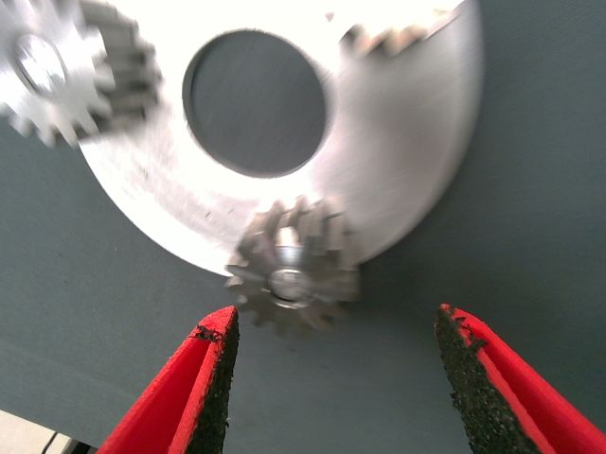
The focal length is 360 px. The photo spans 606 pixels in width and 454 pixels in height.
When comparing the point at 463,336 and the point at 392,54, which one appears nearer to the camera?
the point at 463,336

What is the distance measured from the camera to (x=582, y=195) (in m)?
0.128

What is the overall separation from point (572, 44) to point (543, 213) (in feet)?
0.183

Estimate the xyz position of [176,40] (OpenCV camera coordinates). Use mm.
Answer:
(-40, -56, 110)

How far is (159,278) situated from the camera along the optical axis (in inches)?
6.33

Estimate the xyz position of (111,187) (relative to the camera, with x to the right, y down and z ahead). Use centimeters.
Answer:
(-7.4, -1.3, 13.6)

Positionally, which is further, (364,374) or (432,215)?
(364,374)

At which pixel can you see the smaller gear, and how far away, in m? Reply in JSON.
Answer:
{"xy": [294, 278], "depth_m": 0.112}

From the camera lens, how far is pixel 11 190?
0.149m

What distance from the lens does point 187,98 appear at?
0.398 ft

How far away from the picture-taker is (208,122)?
4.90 inches

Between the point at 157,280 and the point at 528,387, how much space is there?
14.3 cm

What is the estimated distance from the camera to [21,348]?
188mm

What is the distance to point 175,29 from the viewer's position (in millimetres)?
109

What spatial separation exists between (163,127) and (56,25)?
1.63 inches

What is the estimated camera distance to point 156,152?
0.421ft

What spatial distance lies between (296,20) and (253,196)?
0.059 metres
